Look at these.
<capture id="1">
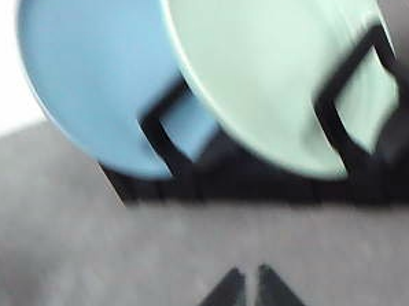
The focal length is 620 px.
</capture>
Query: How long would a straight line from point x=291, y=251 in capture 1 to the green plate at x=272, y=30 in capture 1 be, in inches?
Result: Roughly 6.1 inches.
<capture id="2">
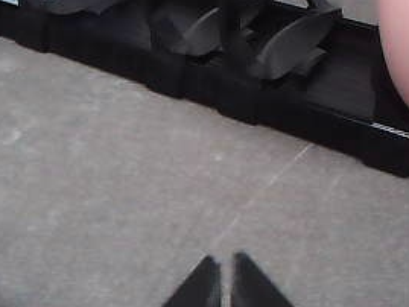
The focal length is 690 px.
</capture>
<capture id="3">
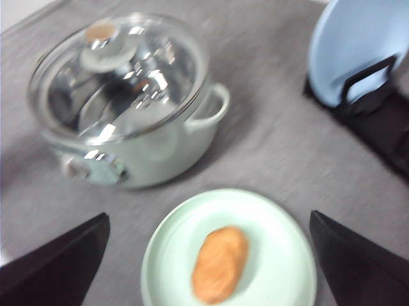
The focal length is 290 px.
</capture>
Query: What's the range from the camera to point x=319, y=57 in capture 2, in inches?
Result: That's 16.4 inches.
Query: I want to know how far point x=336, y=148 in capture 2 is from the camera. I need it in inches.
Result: Approximately 13.9 inches.
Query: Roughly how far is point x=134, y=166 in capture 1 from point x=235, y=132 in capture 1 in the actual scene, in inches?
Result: Approximately 5.8 inches.
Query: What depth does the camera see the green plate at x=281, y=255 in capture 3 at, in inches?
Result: Close to 14.2 inches.
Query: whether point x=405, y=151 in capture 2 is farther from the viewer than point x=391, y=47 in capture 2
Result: Yep.
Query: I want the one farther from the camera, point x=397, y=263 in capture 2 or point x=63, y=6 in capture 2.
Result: Looks like point x=63, y=6 in capture 2.
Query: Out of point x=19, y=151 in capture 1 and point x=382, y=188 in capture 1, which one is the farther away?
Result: My answer is point x=19, y=151 in capture 1.
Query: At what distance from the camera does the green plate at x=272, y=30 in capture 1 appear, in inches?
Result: About 16.9 inches.
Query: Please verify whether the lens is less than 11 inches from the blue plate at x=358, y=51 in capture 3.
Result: Nope.
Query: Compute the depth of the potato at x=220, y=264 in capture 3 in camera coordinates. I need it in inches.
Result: Somewhere near 12.6 inches.
